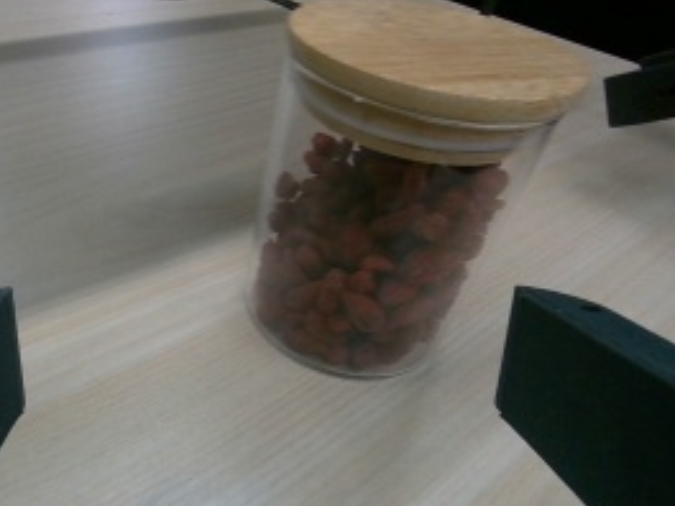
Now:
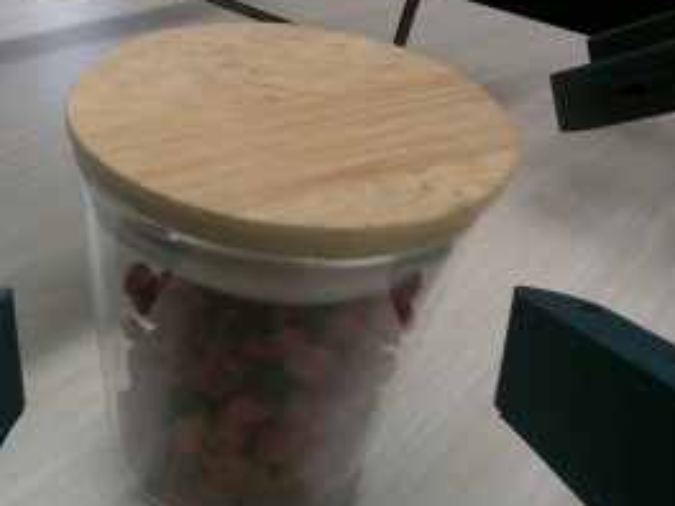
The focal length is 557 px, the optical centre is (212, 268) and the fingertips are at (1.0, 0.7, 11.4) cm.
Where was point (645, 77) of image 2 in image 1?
out of view
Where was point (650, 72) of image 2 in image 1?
out of view
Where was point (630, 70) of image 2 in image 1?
[674, 74]
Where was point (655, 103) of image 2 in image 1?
out of view
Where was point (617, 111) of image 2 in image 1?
[659, 108]
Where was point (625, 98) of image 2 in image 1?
[667, 98]
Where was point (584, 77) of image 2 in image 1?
[634, 80]
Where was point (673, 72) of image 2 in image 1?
out of view
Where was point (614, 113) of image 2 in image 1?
[657, 111]
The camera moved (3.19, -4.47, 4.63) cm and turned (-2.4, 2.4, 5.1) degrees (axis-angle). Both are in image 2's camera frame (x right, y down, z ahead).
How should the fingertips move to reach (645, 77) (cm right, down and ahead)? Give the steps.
In image 1: out of view, so can't triangulate
Depth ≈ 26.0 cm
Right of the camera ≈ 20.5 cm
Down from the camera ≈ -9.0 cm
From the fingertips = (right, down, depth) - fingertips = (20.5, -9.0, 26.0) - (1.0, 0.7, 11.4) = (19.5, -9.7, 14.6) cm
Between the fingers? no
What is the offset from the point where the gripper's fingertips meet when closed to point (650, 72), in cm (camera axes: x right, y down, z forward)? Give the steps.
In image 1: out of view, so can't triangulate
Depth ≈ 25.8 cm
Right of the camera ≈ 20.5 cm
Down from the camera ≈ -9.2 cm
From the fingertips = (right, down, depth) - fingertips = (20.5, -9.2, 25.8) - (1.0, 0.7, 11.4) = (19.5, -9.9, 14.4) cm
Between the fingers? no
